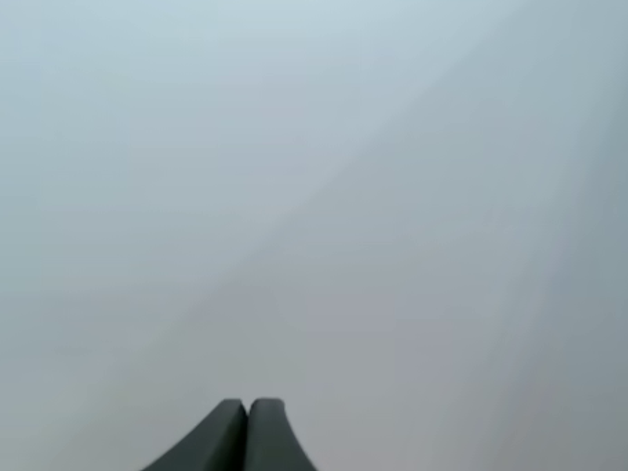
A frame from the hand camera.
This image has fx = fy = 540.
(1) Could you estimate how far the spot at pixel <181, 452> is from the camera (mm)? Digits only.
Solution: 84
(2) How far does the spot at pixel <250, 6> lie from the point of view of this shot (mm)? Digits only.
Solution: 484
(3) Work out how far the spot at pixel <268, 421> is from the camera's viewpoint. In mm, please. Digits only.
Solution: 103
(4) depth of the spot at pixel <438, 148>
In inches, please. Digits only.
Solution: 20.3
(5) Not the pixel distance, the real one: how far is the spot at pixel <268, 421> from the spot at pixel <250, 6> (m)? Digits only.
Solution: 0.451
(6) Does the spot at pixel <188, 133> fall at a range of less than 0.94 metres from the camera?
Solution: Yep.
